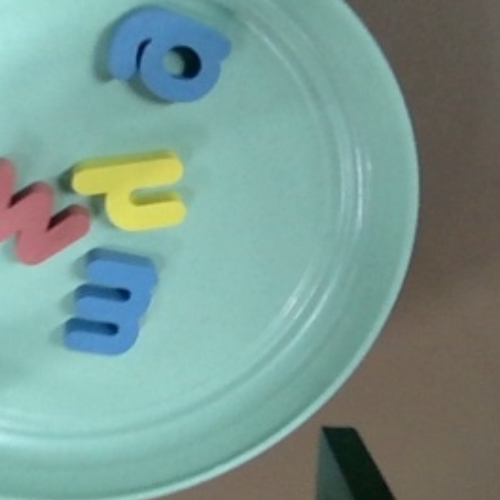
One statement says the yellow letter at column 131, row 194 is right of the image centre; another says it is left. Which should be accepted, the first or the second?
the second
Within the frame, could more equal-width items be lined up side by side to the left of the rounded blue letter at column 167, row 52 than to its right?
no
Compared with the right side of the image, does the left side show less or more of the yellow letter at column 131, row 194?
more
